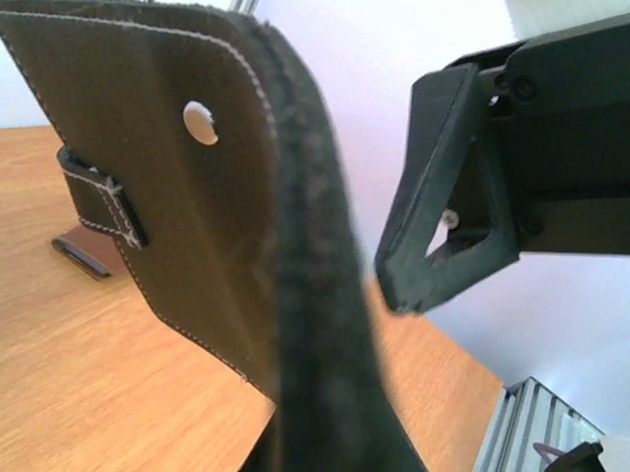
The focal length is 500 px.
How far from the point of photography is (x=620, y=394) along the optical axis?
0.708m

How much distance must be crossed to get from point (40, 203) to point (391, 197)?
0.486 m

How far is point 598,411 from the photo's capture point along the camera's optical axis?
73.1 cm

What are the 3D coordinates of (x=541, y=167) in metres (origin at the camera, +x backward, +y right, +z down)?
(-0.157, 0.073, -0.022)

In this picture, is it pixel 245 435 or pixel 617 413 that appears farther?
pixel 617 413

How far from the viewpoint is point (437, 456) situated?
55.7cm

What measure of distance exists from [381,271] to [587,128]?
8.3 centimetres

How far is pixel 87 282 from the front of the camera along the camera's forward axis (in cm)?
51.6

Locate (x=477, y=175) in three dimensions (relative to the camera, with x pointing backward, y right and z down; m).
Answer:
(-0.153, 0.050, -0.019)

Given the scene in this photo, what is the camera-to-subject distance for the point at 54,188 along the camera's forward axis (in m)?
0.601

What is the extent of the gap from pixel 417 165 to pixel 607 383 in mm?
746

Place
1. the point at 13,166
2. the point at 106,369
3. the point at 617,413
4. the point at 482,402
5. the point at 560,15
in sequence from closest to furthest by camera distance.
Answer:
the point at 560,15, the point at 106,369, the point at 13,166, the point at 482,402, the point at 617,413

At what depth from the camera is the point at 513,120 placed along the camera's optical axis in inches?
6.01

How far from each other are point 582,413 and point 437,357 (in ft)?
0.835

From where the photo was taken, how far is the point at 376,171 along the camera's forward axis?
793 millimetres

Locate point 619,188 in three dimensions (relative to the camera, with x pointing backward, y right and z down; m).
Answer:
(-0.144, 0.090, -0.014)

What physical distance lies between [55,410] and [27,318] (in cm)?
9.7

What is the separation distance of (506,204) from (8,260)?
1.610ft

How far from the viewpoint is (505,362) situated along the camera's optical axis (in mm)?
775

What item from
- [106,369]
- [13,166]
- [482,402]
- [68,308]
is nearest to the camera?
[106,369]

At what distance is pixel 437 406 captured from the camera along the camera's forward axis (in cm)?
62.2

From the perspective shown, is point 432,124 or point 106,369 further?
point 106,369

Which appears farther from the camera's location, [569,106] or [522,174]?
[522,174]
